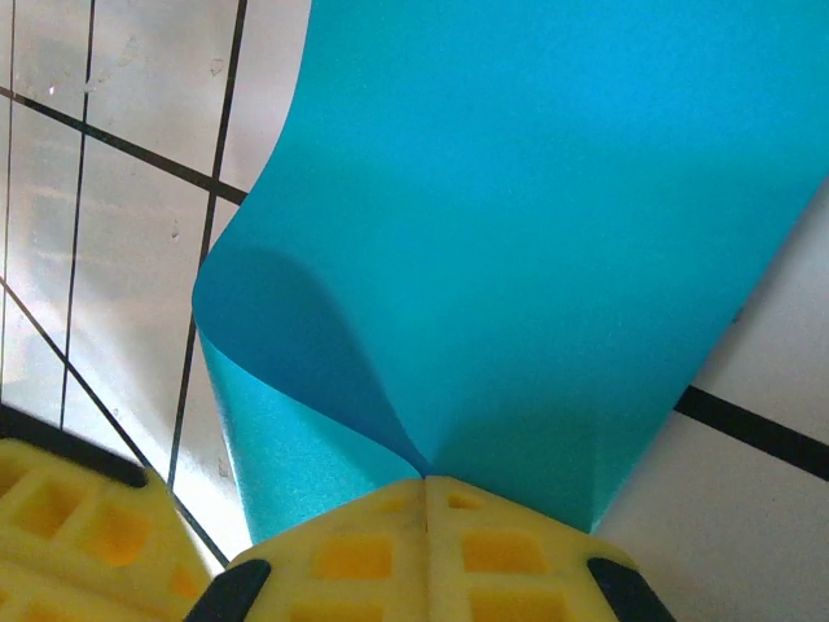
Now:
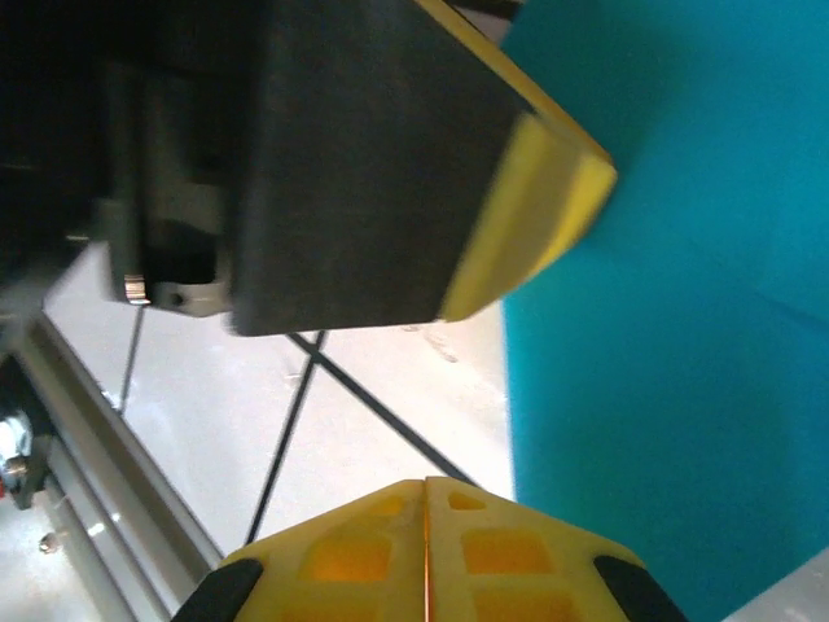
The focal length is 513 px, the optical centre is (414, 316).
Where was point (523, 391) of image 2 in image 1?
hidden
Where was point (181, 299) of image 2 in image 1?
out of view
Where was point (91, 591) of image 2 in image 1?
out of view
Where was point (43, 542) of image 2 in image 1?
out of view
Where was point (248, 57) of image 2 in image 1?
out of view
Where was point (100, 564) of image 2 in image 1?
out of view
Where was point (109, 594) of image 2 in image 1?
out of view
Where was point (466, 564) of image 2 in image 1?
on the gripper
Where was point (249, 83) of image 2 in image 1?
out of view
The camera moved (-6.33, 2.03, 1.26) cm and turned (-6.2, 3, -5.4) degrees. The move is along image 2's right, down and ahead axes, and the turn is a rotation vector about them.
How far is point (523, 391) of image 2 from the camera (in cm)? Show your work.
In image 1: hidden, so can't triangulate
Depth ~ 11.4 cm
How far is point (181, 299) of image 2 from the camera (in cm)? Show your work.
In image 1: out of view, so can't triangulate
Depth ~ 8.7 cm
